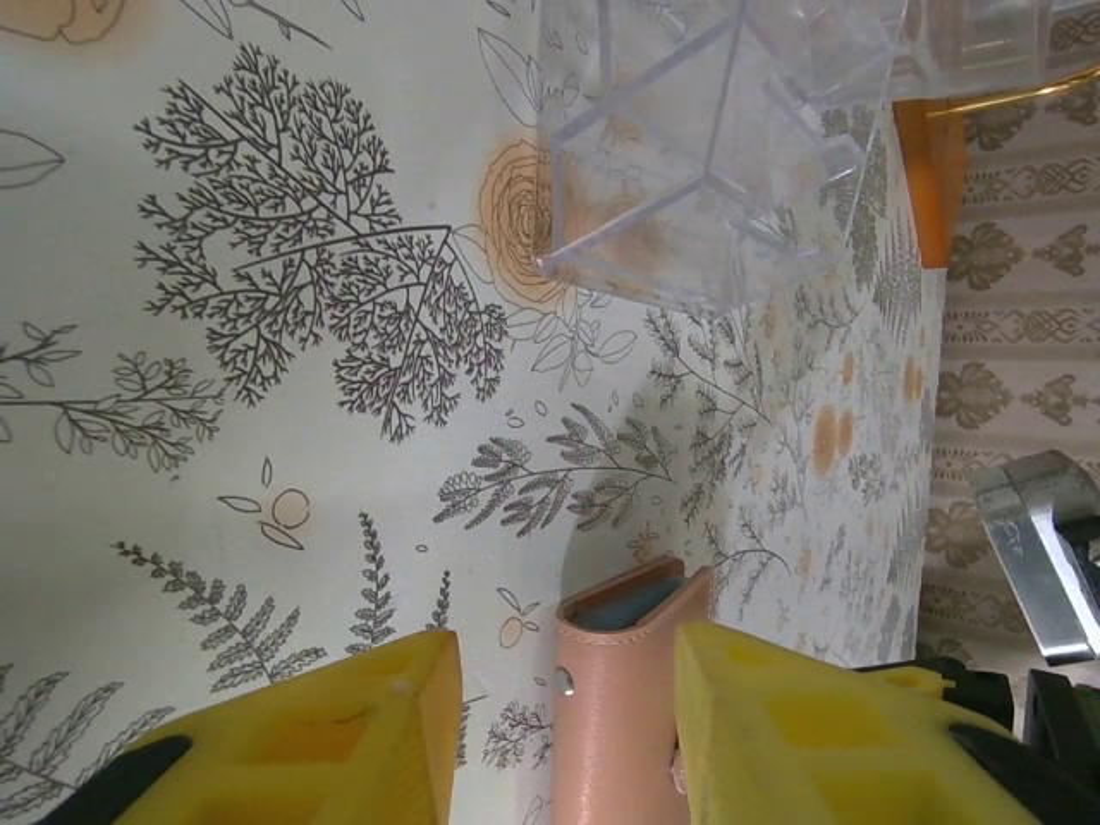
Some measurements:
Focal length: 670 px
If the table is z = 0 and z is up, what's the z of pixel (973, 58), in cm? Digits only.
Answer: 7.0
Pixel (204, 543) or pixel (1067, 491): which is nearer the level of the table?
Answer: pixel (204, 543)
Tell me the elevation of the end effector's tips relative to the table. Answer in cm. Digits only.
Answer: 5.8
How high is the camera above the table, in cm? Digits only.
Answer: 11.2
